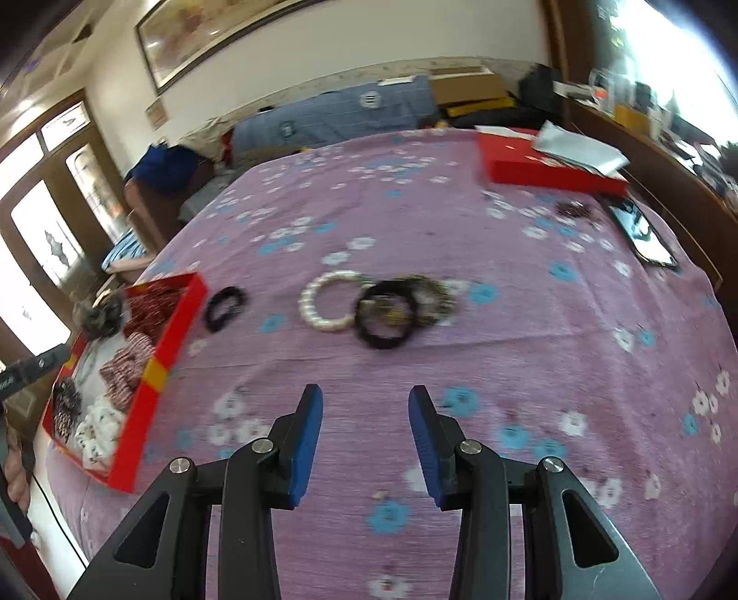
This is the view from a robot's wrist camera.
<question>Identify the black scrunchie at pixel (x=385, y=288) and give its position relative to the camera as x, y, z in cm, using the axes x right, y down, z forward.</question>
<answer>(1.7, -2.4, 22.7)</answer>
